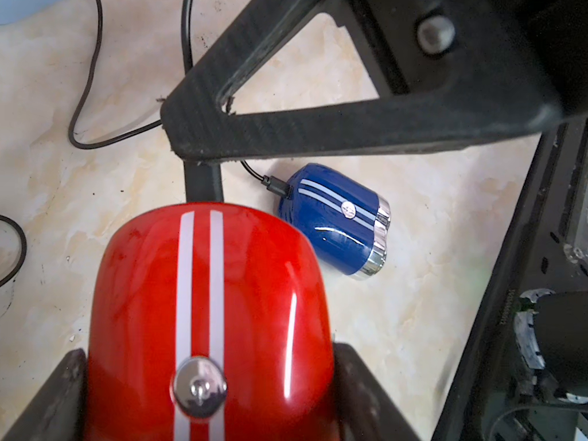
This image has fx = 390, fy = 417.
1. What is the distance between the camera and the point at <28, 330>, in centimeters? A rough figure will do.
About 17 cm from the camera.
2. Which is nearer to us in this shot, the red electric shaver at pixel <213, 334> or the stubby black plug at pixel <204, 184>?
Going with the red electric shaver.
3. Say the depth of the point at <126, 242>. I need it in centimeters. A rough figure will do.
About 8 cm.
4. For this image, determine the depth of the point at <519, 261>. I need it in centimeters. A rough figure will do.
About 39 cm.
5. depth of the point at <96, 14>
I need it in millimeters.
I'd say 224 mm.
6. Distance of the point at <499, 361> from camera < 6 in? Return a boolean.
False
